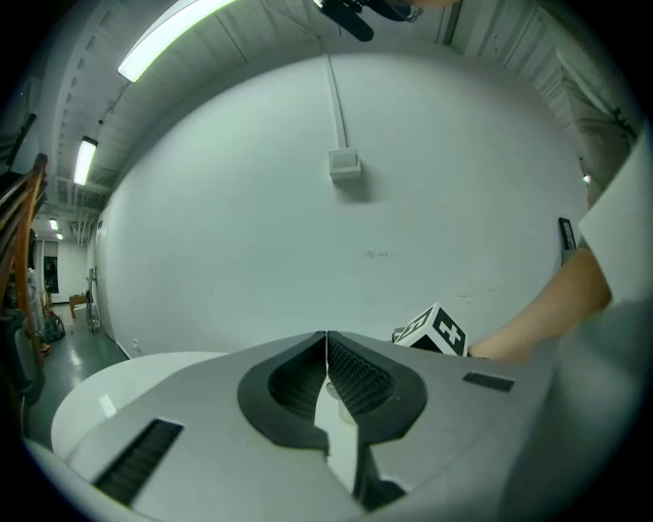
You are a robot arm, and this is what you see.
I'd like the distance from the camera to pixel (183, 245). (in cm) No need to be exact. Number only. 55
Which is the far one, pixel (205, 289) or pixel (392, 308)? pixel (205, 289)
dist pixel (257, 217) to pixel (275, 232)? (in cm) No need to be exact. Number only. 9
What distance is there between pixel (392, 308) and pixel (205, 289)? (in cm) No need to be exact. Number only. 67
What's the depth to pixel (275, 232)? (in cm) No need to be exact. Number only. 46
distance from camera to pixel (317, 151)? (in cm) No need to be exact. Number only. 44
